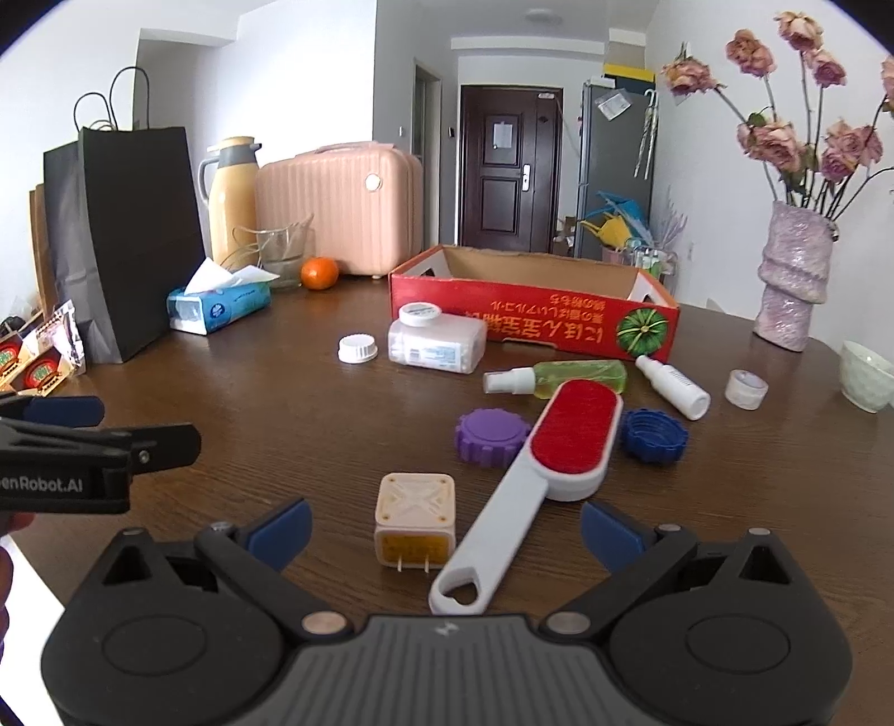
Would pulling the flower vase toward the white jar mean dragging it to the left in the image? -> Yes
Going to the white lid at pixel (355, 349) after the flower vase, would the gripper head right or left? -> Left
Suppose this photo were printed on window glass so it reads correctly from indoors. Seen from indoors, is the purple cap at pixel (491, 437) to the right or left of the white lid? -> Right
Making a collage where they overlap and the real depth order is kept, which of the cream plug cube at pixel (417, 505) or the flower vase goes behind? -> The flower vase
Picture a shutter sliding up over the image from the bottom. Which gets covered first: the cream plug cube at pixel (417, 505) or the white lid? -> The cream plug cube
